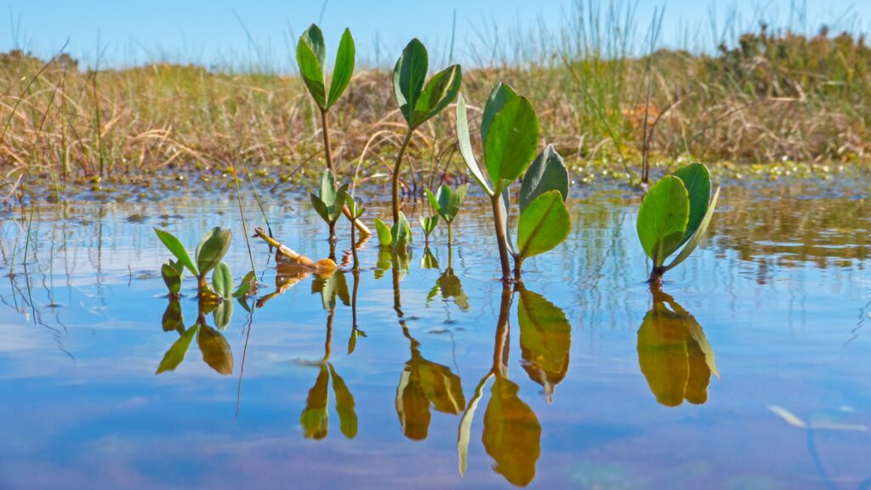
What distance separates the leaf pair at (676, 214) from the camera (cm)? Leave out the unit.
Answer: 63.9
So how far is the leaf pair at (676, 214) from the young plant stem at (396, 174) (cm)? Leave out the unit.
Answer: 22.1
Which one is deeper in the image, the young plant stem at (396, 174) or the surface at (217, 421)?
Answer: young plant stem at (396, 174)
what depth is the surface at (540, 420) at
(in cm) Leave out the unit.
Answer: 45.9
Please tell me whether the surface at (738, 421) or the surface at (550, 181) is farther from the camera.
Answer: surface at (550, 181)
